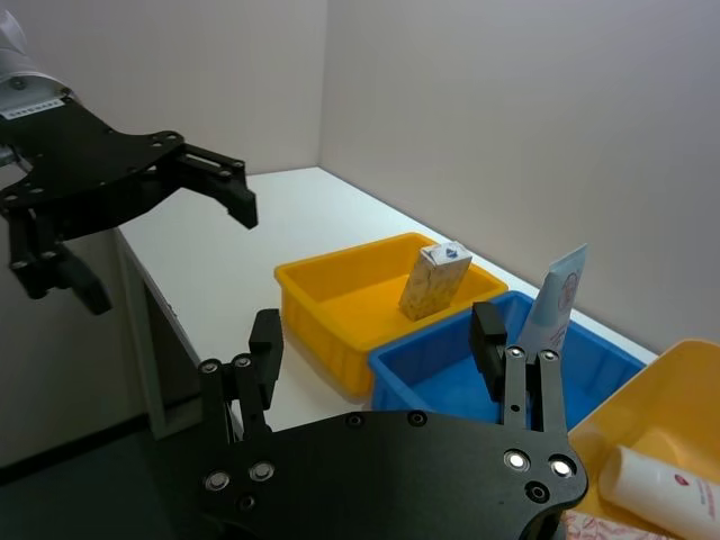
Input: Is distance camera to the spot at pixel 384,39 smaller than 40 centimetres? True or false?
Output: False.
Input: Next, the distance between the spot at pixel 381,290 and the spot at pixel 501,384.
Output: Approximately 464 millimetres.
